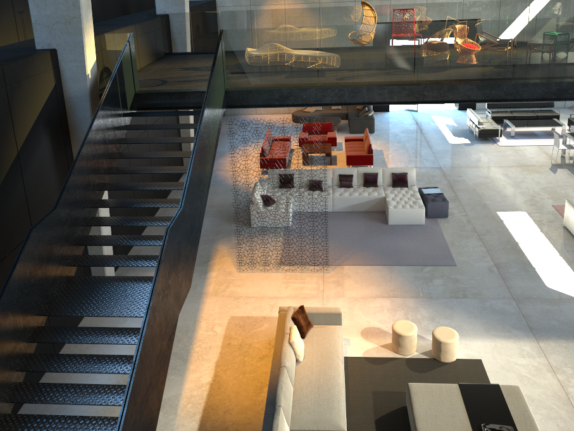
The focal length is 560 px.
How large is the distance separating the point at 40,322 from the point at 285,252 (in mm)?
6045

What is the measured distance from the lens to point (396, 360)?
919 cm

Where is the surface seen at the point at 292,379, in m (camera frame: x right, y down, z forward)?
(0.08, 2.27, 8.25)

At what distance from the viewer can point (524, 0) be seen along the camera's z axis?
24.3 metres

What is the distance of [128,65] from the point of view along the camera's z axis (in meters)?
9.90

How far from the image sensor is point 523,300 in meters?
10.5

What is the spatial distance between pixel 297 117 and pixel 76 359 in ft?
52.6

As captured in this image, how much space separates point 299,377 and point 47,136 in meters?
5.40

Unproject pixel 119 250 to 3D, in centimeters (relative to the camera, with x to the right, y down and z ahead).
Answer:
(-360, 72, 1212)

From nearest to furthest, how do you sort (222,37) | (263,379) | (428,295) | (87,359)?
(87,359) → (263,379) → (222,37) → (428,295)

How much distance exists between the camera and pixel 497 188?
15.2 meters

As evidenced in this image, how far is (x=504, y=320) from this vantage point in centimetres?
1001

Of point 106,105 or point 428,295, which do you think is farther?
point 428,295

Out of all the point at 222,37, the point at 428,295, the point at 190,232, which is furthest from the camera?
the point at 428,295

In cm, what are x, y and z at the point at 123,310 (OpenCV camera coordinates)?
(-207, 119, 728)

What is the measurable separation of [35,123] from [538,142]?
15915mm

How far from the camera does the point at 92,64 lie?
30.4 feet

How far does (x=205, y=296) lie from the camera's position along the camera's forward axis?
36.2 feet

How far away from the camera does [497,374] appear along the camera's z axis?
885cm

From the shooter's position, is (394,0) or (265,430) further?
(394,0)

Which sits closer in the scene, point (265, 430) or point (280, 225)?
point (265, 430)

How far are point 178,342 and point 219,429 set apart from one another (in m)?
2.07

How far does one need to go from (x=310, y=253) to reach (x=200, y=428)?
14.6 feet
